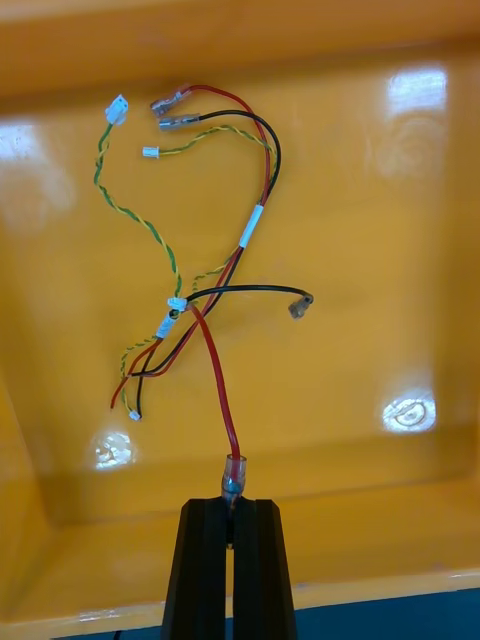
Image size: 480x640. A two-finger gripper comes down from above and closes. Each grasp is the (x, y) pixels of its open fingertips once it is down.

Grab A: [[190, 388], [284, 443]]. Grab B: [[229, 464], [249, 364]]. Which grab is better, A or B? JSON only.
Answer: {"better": "B", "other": "slips"}

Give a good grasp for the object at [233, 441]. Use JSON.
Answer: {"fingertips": [[174, 364], [256, 353]]}

